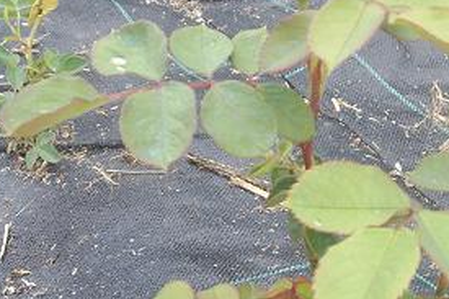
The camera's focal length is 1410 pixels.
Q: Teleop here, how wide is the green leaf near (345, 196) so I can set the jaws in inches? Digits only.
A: 1.2
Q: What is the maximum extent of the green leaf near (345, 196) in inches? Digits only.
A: 2.0
